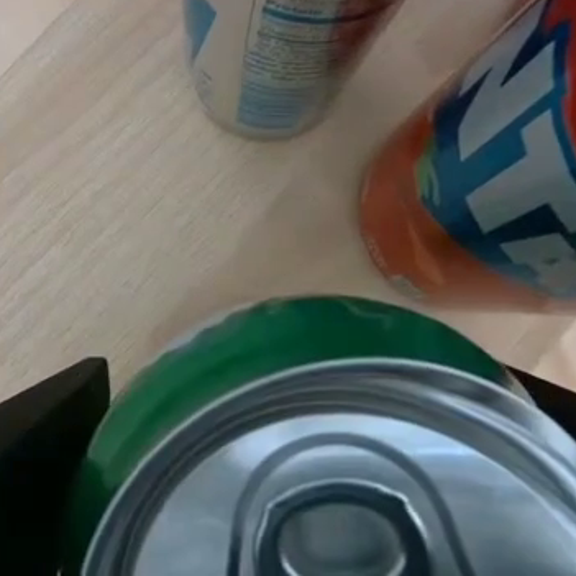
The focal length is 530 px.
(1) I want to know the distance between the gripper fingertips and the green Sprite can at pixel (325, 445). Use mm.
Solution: 49 millimetres
